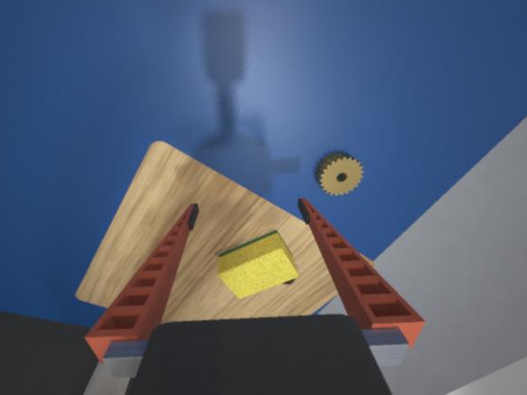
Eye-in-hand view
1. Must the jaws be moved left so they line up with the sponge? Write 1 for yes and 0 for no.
0
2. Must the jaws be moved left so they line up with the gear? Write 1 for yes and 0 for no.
0
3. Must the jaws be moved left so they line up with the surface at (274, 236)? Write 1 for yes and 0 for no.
0
